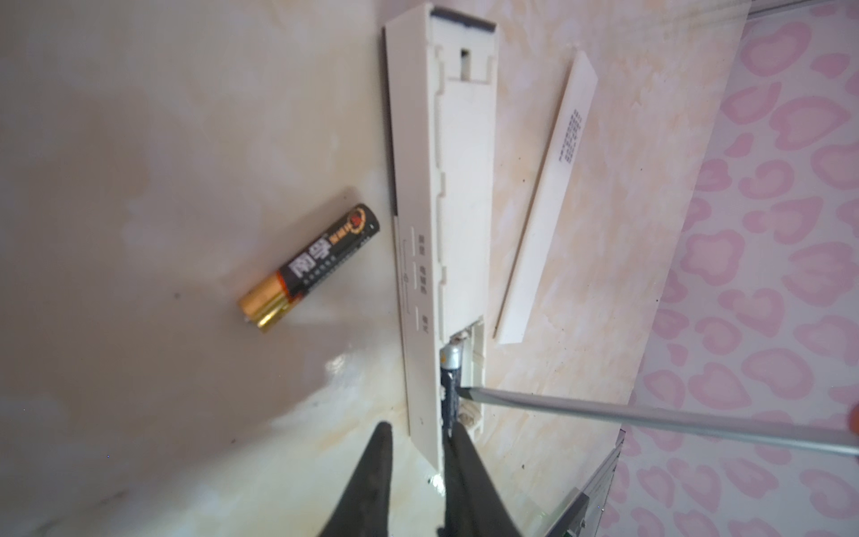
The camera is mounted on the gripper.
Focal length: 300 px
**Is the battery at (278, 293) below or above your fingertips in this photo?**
Above

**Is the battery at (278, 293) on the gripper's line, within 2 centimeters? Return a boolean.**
False

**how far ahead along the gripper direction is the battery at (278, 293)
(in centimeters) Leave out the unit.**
0.6

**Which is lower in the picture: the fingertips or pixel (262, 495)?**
Pixel (262, 495)

